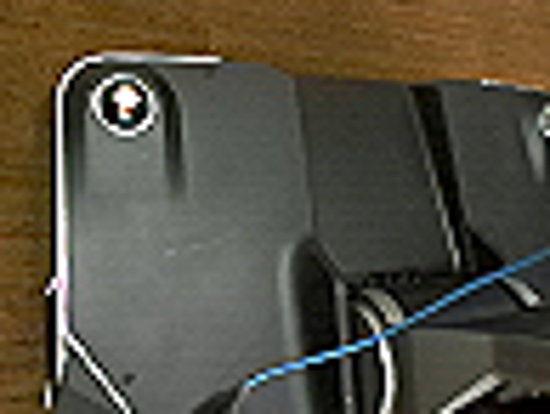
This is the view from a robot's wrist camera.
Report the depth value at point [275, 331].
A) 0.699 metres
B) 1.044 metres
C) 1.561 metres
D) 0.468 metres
D
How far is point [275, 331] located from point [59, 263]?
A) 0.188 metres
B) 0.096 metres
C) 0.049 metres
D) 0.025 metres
A
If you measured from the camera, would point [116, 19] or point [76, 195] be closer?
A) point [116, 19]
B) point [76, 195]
B
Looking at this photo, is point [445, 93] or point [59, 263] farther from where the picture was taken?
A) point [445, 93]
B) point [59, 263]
A
